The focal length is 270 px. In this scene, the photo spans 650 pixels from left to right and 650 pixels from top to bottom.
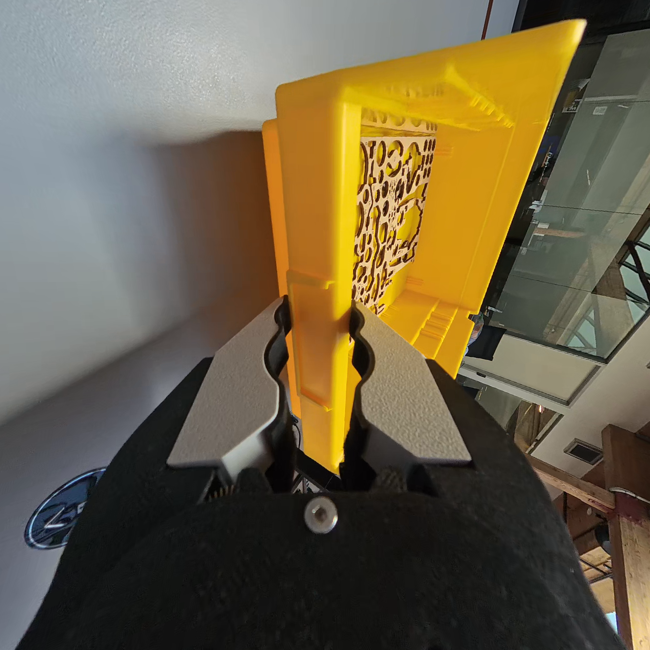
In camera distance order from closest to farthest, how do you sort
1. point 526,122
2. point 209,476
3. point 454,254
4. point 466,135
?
1. point 209,476
2. point 526,122
3. point 466,135
4. point 454,254

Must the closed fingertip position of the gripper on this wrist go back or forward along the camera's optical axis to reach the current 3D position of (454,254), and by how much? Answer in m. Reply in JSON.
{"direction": "forward", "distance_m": 0.188}

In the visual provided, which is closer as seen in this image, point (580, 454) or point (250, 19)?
point (250, 19)

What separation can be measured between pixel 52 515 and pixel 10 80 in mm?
148

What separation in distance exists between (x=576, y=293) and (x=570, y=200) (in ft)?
3.877

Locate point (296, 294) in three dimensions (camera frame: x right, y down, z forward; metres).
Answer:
(-0.013, -0.014, 0.123)

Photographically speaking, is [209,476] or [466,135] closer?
[209,476]

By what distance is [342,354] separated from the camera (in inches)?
5.43

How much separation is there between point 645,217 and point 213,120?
447.0 centimetres

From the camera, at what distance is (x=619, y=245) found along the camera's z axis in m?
3.060

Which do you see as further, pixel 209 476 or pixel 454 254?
pixel 454 254

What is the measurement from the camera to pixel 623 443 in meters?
3.844

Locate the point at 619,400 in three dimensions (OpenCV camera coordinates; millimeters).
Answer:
(4142, 1063, 3833)

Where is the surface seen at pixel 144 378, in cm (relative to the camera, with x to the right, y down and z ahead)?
(-8.2, 2.4, 12.3)

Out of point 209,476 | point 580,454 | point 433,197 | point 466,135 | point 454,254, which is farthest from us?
point 580,454

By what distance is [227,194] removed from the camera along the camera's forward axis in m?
0.127

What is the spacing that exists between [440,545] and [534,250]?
4515 mm

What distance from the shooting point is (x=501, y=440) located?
0.221ft

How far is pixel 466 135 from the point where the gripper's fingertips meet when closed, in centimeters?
25.6

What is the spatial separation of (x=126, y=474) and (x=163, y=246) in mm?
86

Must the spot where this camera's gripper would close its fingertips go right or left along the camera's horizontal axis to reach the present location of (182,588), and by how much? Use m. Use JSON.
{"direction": "left", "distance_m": 0.020}

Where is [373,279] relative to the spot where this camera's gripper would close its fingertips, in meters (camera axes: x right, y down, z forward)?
(0.045, -0.028, 0.091)

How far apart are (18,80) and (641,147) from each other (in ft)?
14.232

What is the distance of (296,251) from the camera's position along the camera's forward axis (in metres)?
0.112

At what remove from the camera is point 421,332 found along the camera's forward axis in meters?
0.310

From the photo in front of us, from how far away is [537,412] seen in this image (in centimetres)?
473.2

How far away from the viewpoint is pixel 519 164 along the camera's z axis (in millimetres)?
266
